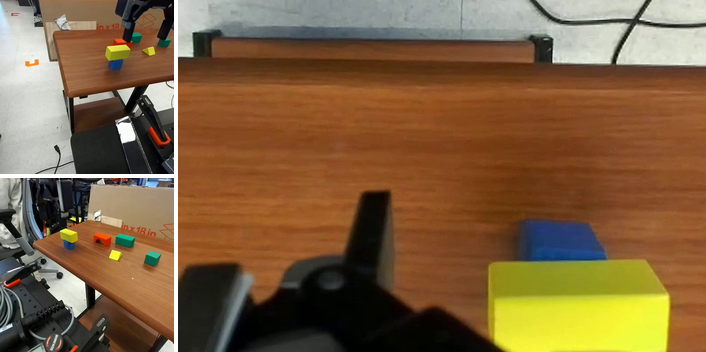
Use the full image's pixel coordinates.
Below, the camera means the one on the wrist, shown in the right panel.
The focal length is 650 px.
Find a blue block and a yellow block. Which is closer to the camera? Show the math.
Blue block: at (560, 241), depth ~ 25.8 cm
Yellow block: at (579, 308), depth ~ 21.0 cm
Comparison: 21.0 < 25.8
Closer to the camera: yellow block
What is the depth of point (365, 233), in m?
0.130
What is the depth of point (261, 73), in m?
0.267
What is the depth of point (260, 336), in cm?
10.8
